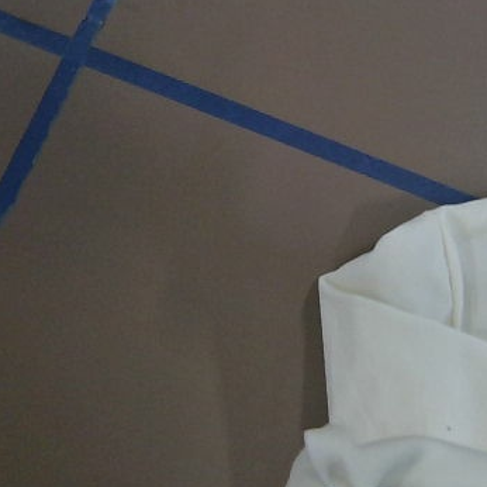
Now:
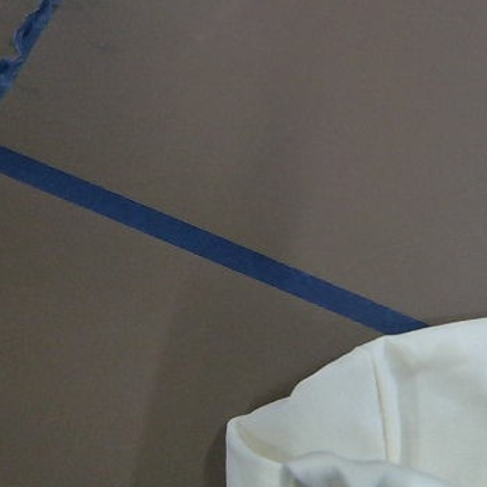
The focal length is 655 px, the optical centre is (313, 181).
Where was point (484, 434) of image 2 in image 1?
out of view
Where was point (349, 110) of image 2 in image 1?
[405, 21]
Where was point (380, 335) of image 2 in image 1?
[439, 205]
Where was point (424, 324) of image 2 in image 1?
[473, 196]
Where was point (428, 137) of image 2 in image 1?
[473, 43]
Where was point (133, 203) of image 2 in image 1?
[227, 100]
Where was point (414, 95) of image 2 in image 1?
[460, 7]
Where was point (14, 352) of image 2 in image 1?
[137, 223]
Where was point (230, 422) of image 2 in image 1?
[320, 278]
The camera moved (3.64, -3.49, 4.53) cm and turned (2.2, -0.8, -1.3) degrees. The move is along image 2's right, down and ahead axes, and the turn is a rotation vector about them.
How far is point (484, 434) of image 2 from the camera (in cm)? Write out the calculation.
Same point in image 1: out of view, so can't triangulate
Depth ≈ 24.5 cm
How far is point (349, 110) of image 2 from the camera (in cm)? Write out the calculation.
Same point in image 1: (405, 21)
Lens distortion: small
Without the rotation = (405, 21) rotated by (-2.2, 0.8, 1.3) degrees = (417, 49)
Shift in x = 417 − 349 = 68 px
Pixels from centre = 417 − 313 = 104 px
Depth = (focal length × move right − pixels from centre × move ahead) / shift = (655 × 3.64 − 104 × 4.53) / 68 = (2384.2 − 471.12) / 68 = 1913.08 / 68 = 28.1 cm
